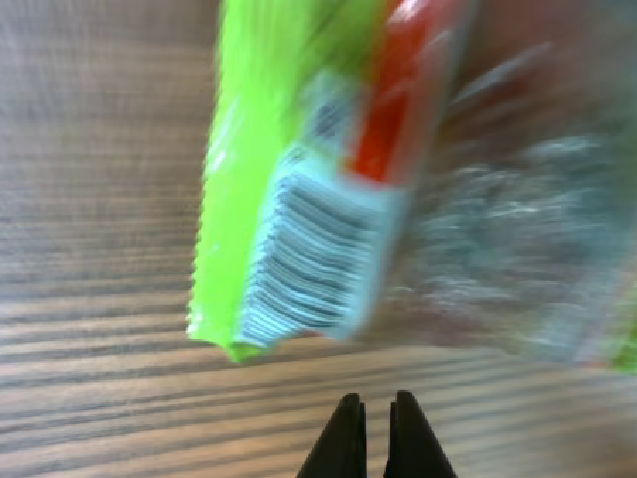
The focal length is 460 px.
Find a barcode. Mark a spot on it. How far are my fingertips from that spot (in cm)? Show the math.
Where the fingertips would meet: at (376, 418), depth ≈ 9.5 cm
Barcode: at (315, 253), depth ≈ 9.7 cm
Forward = object depth − fingertip depth = 9.7 − 9.5 = 0.2 cm
Right of the fingertips ≈ -1.3 cm
Down from the fingertips ≈ -3.4 cm
Total distance = √(forward² + right² + down²) = √(0.2² + (-1.3)² + (-3.4)²) = 3.6 cm
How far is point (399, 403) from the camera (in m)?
0.087
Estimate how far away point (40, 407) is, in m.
0.102
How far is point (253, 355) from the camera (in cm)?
11.0
